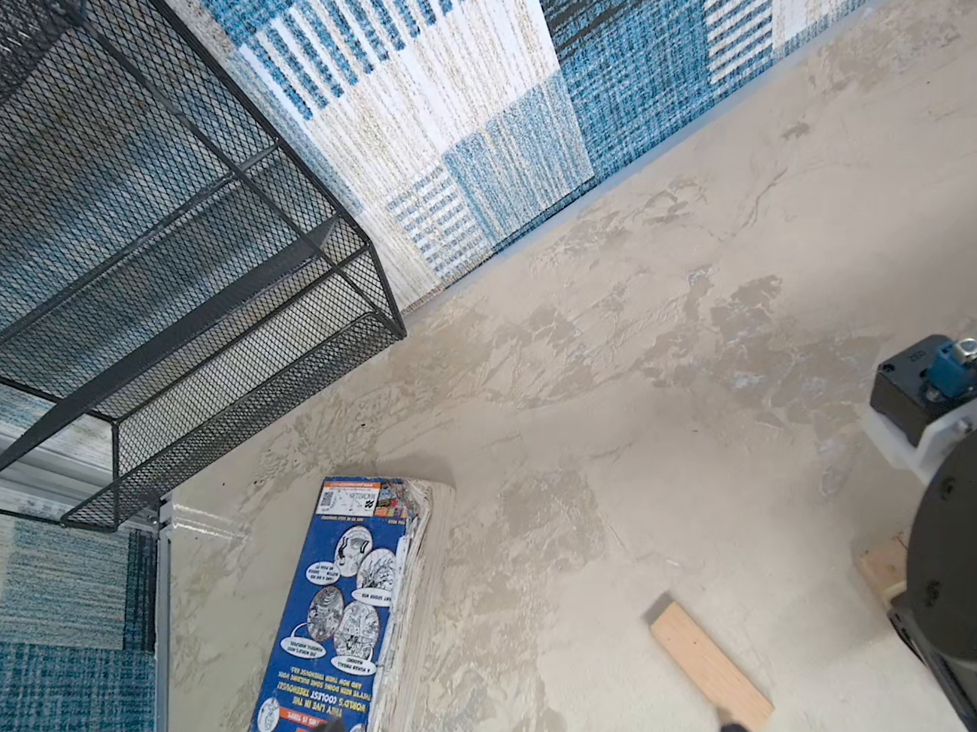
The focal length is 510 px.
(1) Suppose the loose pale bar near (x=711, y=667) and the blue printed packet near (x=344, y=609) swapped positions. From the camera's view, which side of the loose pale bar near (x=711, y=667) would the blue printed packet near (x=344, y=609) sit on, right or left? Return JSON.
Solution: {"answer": "right"}
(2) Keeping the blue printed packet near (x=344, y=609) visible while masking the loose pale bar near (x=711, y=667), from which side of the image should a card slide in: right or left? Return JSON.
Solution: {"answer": "right"}
